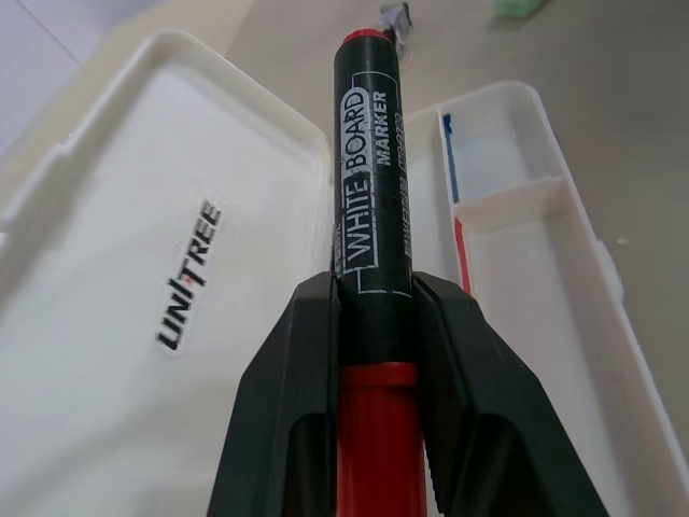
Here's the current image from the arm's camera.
The spot at x=341, y=275 has a depth from the camera of 93 mm.
The spot at x=237, y=451 is at a depth of 57 mm.
Along the camera's viewing axis, the spot at x=168, y=305 is 114 mm out.
